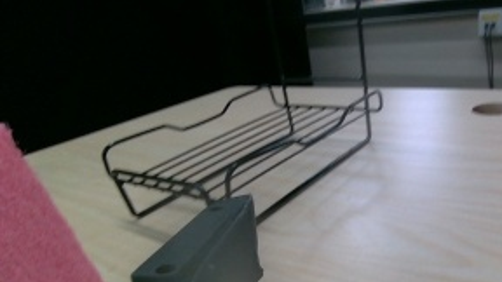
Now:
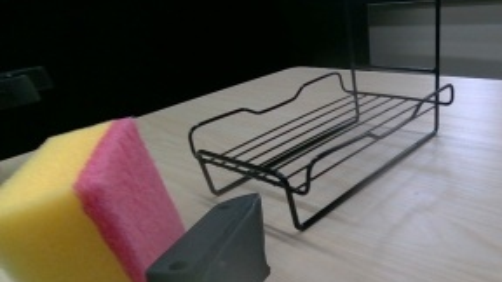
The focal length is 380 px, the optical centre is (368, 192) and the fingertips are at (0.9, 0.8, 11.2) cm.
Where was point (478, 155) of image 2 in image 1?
[409, 158]
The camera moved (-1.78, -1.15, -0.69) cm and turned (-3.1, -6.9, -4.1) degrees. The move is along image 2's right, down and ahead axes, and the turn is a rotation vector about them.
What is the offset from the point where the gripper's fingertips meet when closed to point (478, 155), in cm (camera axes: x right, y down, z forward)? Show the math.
Same point in image 1: (409, 158)
Lens distortion: small, but the point shifts too little to triangulate reliably
Depth ≈ 33.2 cm
Right of the camera = (x − centre x) × depth ÷ focal length = (478 − 368) × 33.2 ÷ 380 = 9.6 cm
Down from the camera = (y − centre y) × depth ÷ focal length = (155 − 192) × 33.2 ÷ 380 = -3.2 cm
Offset = (right, down, depth) − fingertips = (9.6, -3.2, 33.2) − (0.9, 0.8, 11.2) = (8.7, -4.0, 22.0) cm
Between the fingers? no
